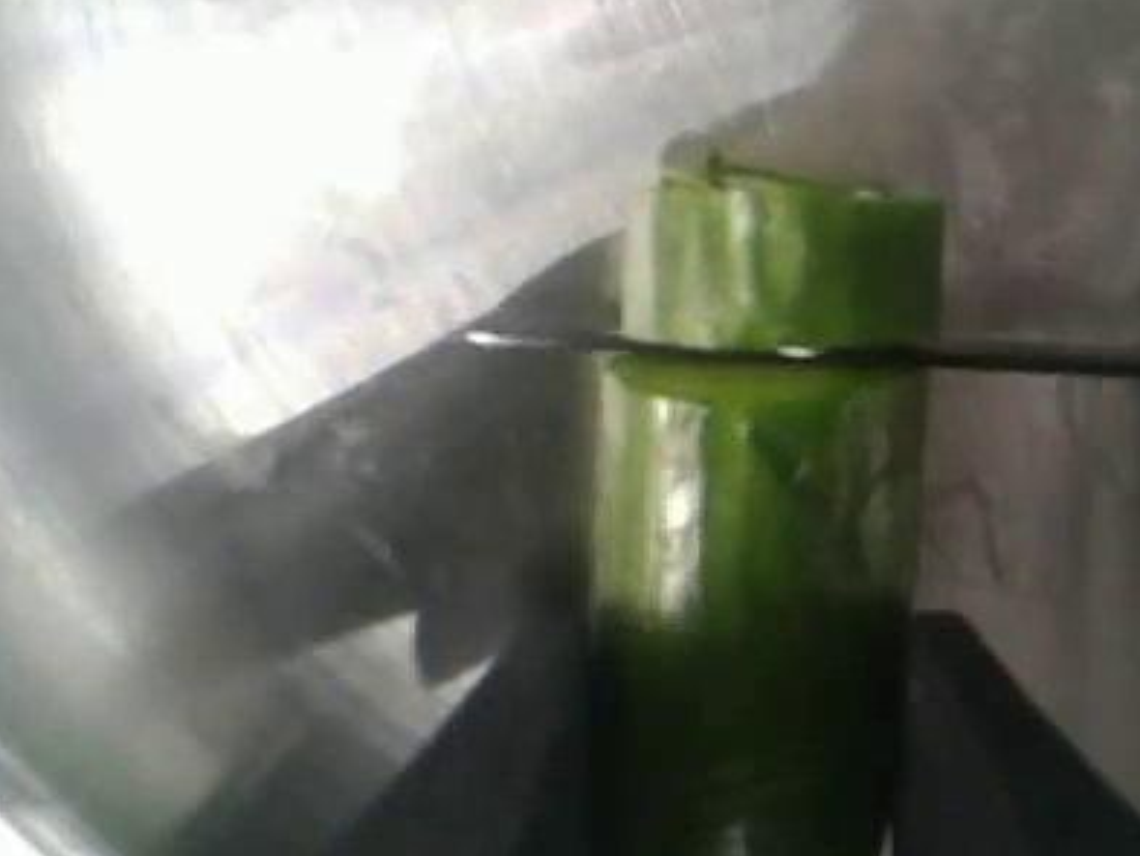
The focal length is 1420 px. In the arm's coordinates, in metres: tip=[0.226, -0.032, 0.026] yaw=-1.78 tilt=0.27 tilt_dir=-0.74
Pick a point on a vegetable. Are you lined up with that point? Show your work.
Vegetable: at (758, 665)
Going straight down, the gripper lands at: (746, 716)
Error right in the image ≈ -0.002 m
Error up in the image ≈ 0.011 m
Image right, in the arm's axes = (cos(yaw), sin(yaw)) = (cos(-1.78), sin(-1.78)) = (-0.208, -0.978)
Image up, in the arm's axes = (-sin(yaw), cos(yaw)) = (0.978, -0.208)
Move = error right × image right + error up × image up = -0.002 × (-0.208, -0.978) + 0.011 × (0.978, -0.208) = (0.011, 0.000) m
Goal = tip + move = (0.226, -0.032) + (0.011, 0.000) = (0.237, -0.032) m
Distance to move = √(0.011² + 0.000²) = 0.011 m
Lined up (within 0.02 m)? 0.011 < 0.02, so yes
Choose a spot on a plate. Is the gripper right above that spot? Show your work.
Plate: at (213, 227)
Going straight down, the gripper lands at: (746, 716)
Error right in the image ≈ -0.043 m
Error up in the image ≈ 0.040 m
Image right, in the arm's axes = (cos(yaw), sin(yaw)) = (cos(-1.78), sin(-1.78)) = (-0.208, -0.978)
Image up, in the arm's axes = (-sin(yaw), cos(yaw)) = (0.978, -0.208)
Move = error right × image right + error up × image up = -0.043 × (-0.208, -0.978) + 0.040 × (0.978, -0.208) = (0.048, 0.034) m
Goal = tip + move = (0.226, -0.032) + (0.048, 0.034) = (0.274, 0.002) m
Distance to move = √(0.048² + 0.034²) = 0.059 m
Lined up (within 0.02 m)? 0.059 ≥ 0.02, so no
